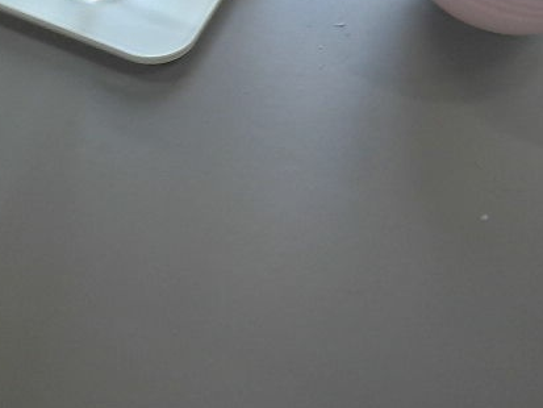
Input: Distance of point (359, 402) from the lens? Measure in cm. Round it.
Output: Looks like 35 cm.
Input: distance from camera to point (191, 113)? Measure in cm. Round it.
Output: Its depth is about 42 cm.
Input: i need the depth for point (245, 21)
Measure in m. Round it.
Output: Around 0.45 m.
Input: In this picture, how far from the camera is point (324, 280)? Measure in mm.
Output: Estimated at 379 mm.
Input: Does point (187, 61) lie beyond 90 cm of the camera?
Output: no
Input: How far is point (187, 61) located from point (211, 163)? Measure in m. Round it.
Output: Best guess: 0.08 m.
